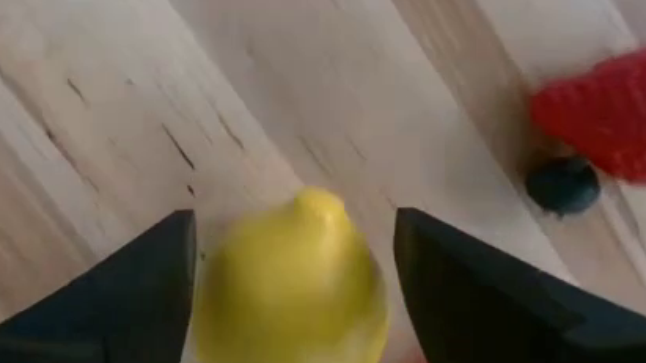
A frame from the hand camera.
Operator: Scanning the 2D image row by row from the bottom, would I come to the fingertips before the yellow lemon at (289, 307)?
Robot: No.
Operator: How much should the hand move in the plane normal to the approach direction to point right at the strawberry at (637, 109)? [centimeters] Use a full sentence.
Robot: To center the strawberry at (637, 109) on the tool axis, the gripper moves 6.9 cm to the right and 2.6 cm up.
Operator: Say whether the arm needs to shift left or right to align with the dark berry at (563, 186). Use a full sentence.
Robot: For alignment with the dark berry at (563, 186), the direction of travel is right.
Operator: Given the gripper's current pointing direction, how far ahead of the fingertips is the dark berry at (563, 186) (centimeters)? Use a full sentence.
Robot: Ignoring sideways offset, the dark berry at (563, 186) is ahead of the fingertips along the approach axis by 1.7 cm.
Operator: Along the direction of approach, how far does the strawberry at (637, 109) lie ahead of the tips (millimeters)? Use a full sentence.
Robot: Along the gripper's pointing direction, the strawberry at (637, 109) lies ahead of the fingertips by 5 mm.
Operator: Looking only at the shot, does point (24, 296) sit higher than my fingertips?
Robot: No.
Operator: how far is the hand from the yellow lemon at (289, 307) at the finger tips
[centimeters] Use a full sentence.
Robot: Measured at the fingertips, my distance to the yellow lemon at (289, 307) is 1.7 cm.
